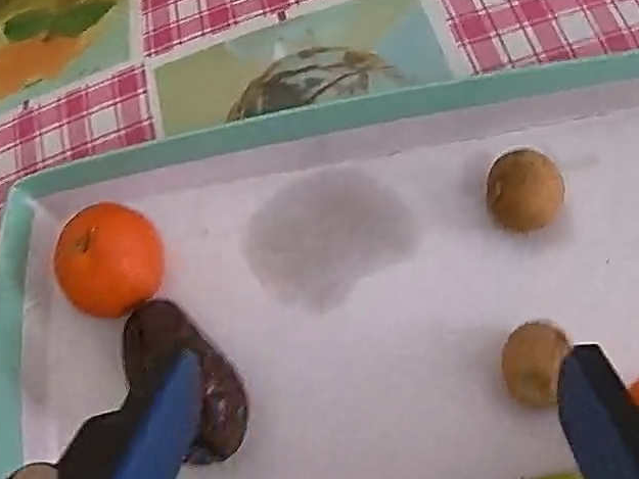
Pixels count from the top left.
Prompt: Hey, how wide's the tan round fruit at pixel 521,184?
[A] 25mm [B] 41mm
Response: A

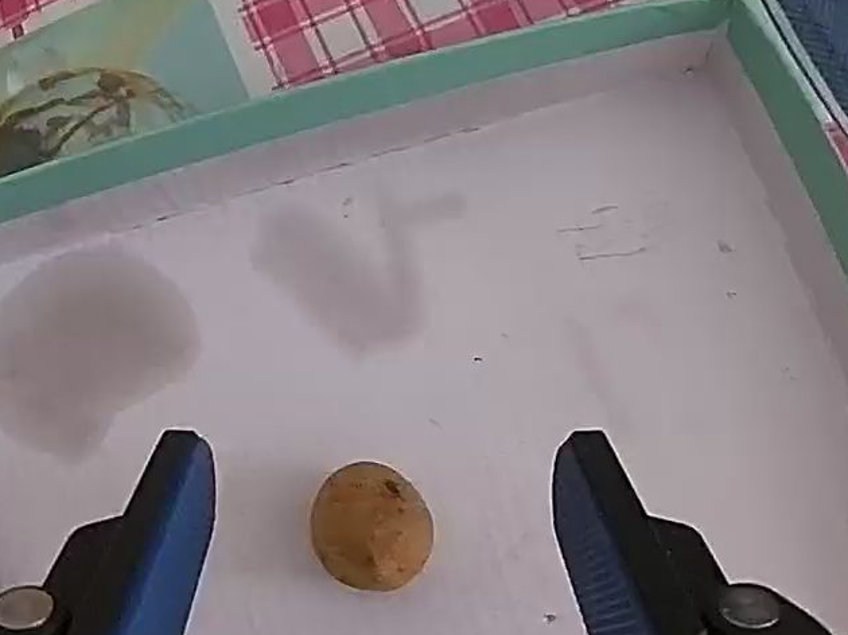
Prompt: Hey, how wide's the small brown round fruit at pixel 369,526?
[A] 12mm [B] 3mm [C] 6mm [D] 24mm
Response: D

